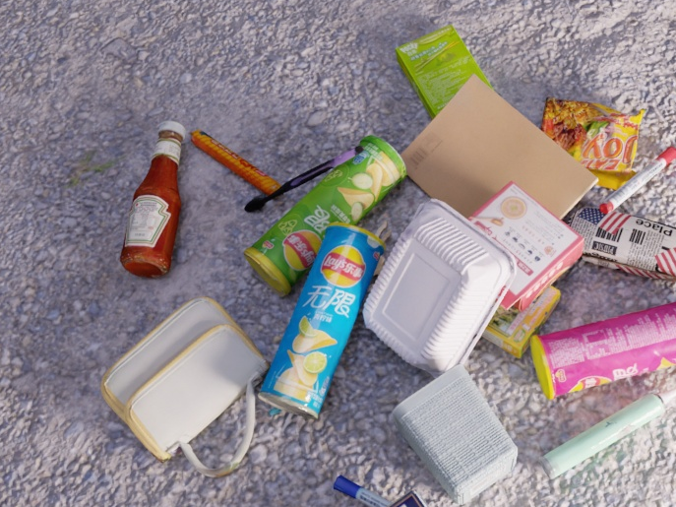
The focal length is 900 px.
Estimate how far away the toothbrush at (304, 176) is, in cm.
108.7
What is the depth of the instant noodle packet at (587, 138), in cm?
111.2
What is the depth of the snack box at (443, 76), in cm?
117.5
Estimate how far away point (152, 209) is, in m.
1.084
